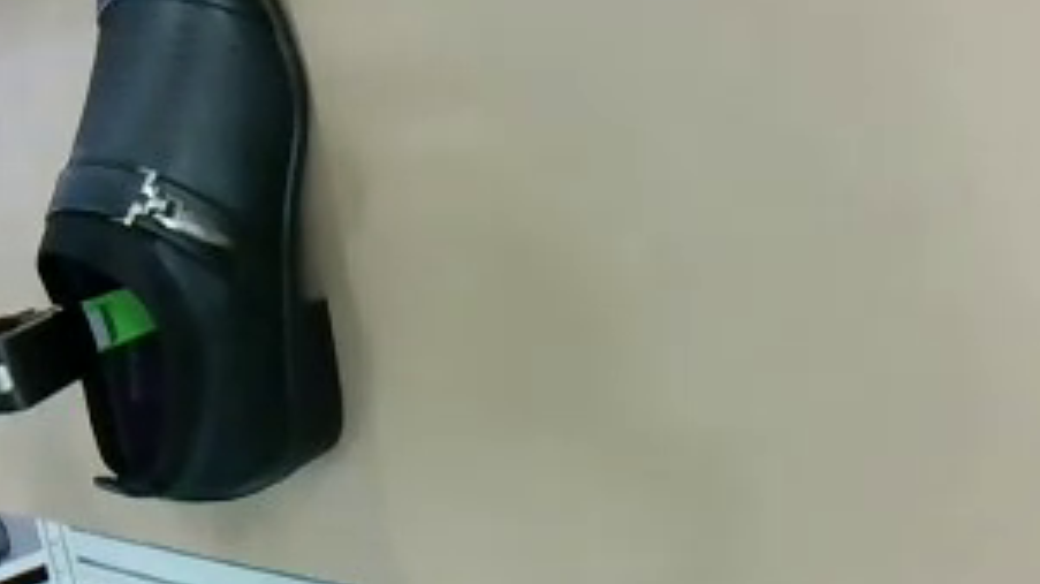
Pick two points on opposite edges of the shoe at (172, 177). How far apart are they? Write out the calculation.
Physical size: about 10.0 cm
Edge pixels: (58, 191), (302, 162)
Apparent size = sqrt((302 - 58)^2 + (191 - 162)^2) = 246 px
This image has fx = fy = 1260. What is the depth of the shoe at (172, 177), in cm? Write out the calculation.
Distance from the camera = focal length * physical size / apparent size = 1260 * 10.0 / 246 = 51.2 cm
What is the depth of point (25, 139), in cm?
66.4
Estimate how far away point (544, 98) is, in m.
0.426
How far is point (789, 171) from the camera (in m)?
0.370
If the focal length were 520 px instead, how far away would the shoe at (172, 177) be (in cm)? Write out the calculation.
Distance from the camera = focal length * physical size / apparent size = 520 * 10.0 / 246 = 21.1 cm
